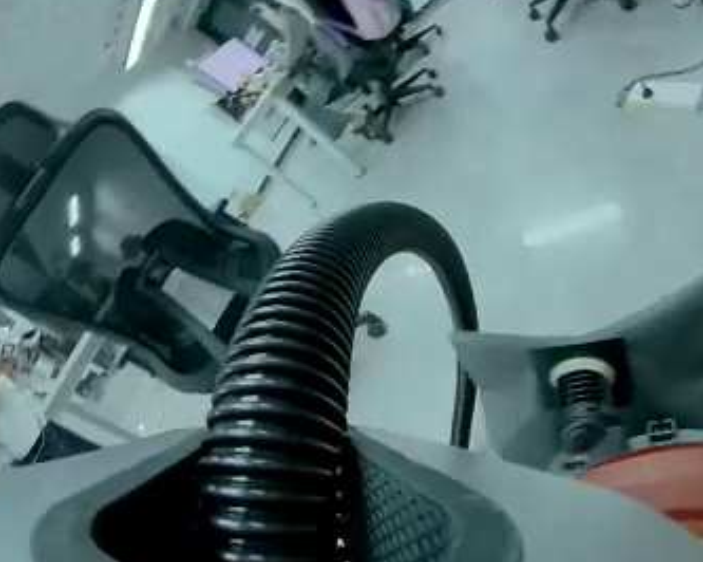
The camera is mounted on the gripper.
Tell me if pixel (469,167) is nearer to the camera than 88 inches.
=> yes
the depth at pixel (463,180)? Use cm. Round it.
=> around 121 centimetres
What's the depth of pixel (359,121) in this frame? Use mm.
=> around 2027 millimetres
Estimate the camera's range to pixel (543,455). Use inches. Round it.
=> around 15 inches
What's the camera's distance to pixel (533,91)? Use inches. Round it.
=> around 45 inches
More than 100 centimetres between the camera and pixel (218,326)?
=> no
